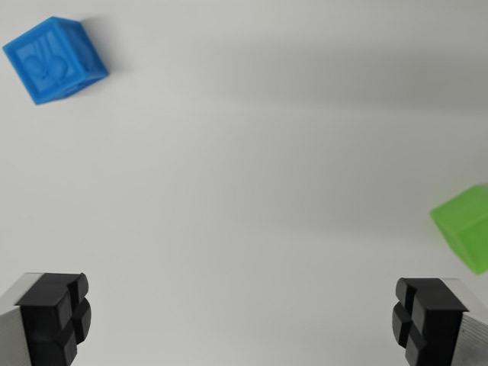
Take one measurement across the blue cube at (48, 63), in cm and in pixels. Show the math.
Real size ≈ 7.0 cm
Edges: (21, 79), (90, 40)
Size in the image = √((90 − 21)² + (79 − 40)²) = 79 px
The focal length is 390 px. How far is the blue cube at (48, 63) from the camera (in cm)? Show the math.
Depth = focal length × real size ÷ size in the image = 390 × 7.0 ÷ 79 = 34.6 cm
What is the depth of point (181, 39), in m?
0.362
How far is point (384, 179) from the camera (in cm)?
39.4
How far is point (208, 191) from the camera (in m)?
0.404
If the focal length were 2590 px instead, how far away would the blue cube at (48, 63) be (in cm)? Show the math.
Depth = focal length × real size ÷ size in the image = 2590 × 7.0 ÷ 79 = 229.5 cm
